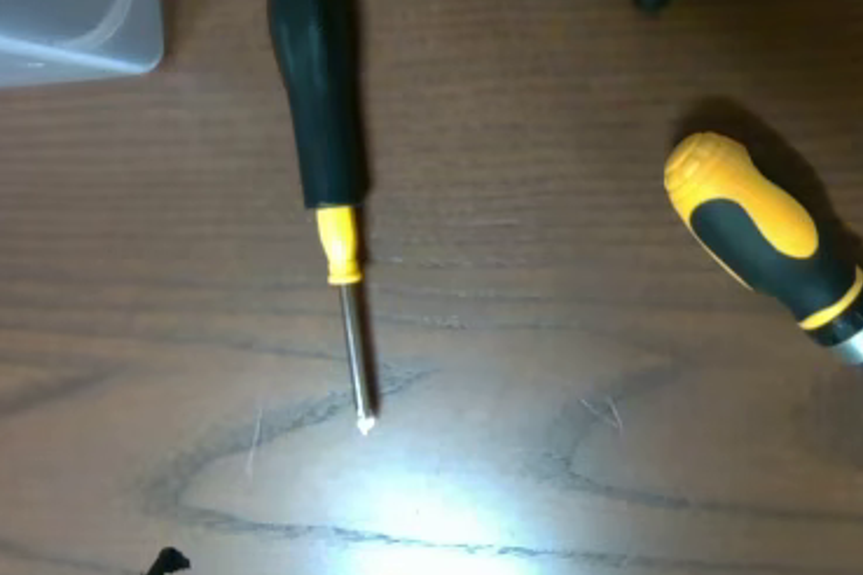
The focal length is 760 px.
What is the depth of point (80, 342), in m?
0.26
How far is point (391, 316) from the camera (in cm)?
25.3
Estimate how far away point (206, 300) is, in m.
0.25
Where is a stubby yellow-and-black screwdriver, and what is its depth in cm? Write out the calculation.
Location: (747, 218)
Opposite edges: (785, 305), (839, 247)
Apparent size = sqrt((839 - 785)**2 + (305 - 247)**2) = 79 px
True size ~ 2.2 cm
Depth = focal length * true size / apparent size = 760 * 2.2 / 79 = 21.2 cm
